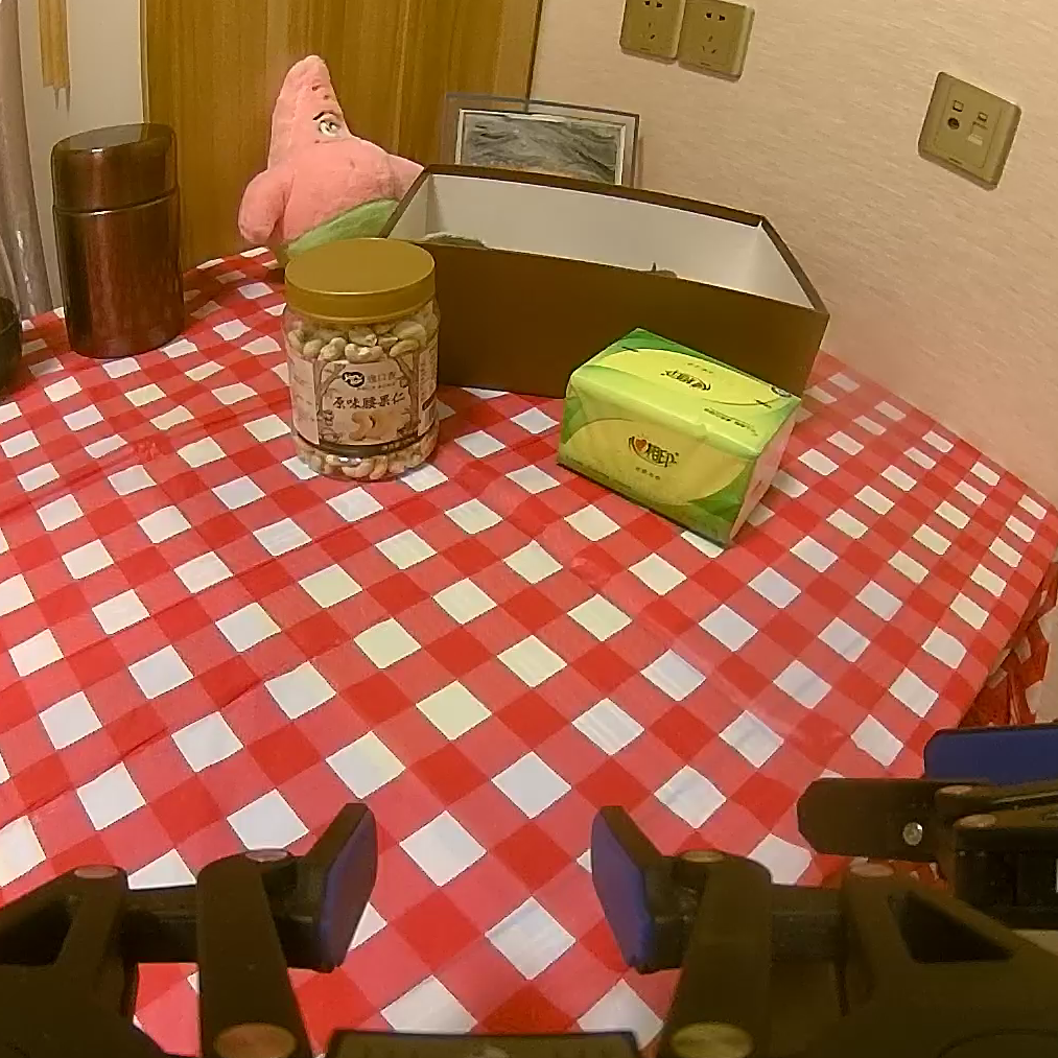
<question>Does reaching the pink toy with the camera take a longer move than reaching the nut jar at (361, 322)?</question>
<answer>Yes.</answer>
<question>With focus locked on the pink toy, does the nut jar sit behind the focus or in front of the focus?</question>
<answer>In front of the focus.</answer>
